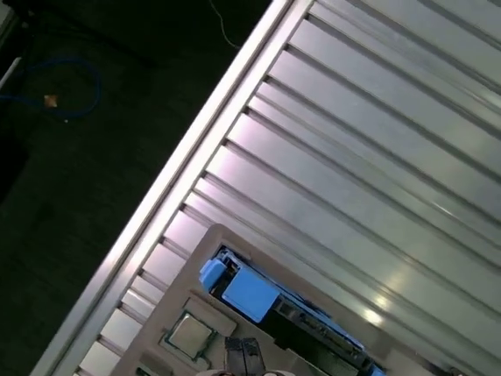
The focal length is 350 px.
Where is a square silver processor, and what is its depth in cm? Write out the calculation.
Location: (190, 335)
Edge pixels: (176, 326), (205, 346)
Size in the image = sqrt((205 - 176)**2 + (346 - 326)**2) = 35 px
Physical size ~ 3.4 cm
Distance from the camera = focal length * physical size / size in the image = 350 * 3.4 / 35 = 34.0 cm
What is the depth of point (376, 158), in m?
0.35
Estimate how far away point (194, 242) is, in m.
0.35
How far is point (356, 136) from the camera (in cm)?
35.6
